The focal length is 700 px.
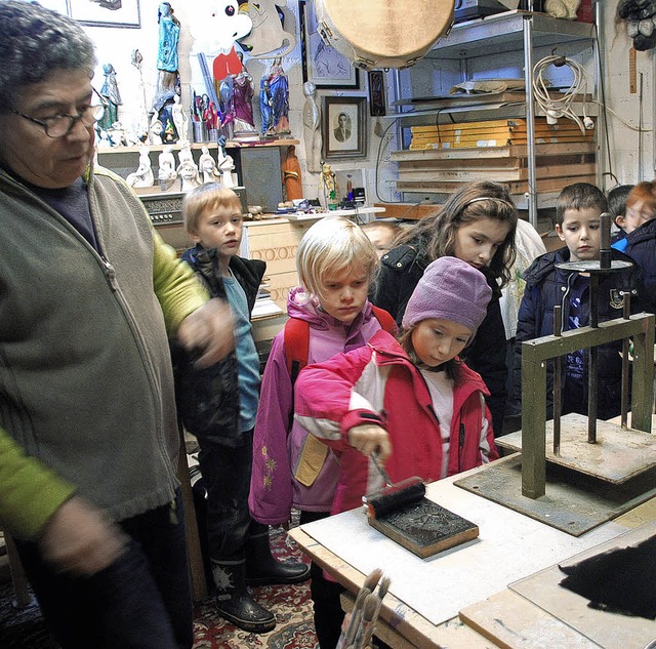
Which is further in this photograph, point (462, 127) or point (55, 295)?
point (462, 127)

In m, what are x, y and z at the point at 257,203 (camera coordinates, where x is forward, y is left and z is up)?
(4.87, 0.49, 0.84)

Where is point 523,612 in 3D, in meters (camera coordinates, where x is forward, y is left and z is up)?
(0.99, -0.28, -0.41)

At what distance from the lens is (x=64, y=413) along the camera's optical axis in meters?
1.14

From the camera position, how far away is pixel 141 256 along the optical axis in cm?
133

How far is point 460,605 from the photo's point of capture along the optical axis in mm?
1031

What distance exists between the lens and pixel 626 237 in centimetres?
304

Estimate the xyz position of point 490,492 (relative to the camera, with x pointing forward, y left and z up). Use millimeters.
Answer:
(1384, -321, -332)

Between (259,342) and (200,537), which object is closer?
(200,537)

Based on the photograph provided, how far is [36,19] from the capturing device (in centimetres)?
110

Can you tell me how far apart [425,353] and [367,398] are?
0.55 feet

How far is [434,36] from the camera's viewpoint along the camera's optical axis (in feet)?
9.14

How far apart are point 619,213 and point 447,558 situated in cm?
277

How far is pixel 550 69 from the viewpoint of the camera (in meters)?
4.93

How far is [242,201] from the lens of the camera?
4.54 meters

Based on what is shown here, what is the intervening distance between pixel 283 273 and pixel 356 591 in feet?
11.5

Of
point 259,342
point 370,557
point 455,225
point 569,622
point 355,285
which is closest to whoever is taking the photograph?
point 569,622

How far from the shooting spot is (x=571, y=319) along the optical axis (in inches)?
96.3

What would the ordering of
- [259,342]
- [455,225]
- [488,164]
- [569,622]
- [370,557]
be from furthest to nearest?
[488,164] → [259,342] → [455,225] → [370,557] → [569,622]

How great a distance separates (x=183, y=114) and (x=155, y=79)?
327mm

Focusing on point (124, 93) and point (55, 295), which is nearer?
point (55, 295)

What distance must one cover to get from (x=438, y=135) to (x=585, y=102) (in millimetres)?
960

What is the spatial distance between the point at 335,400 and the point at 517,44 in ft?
14.4
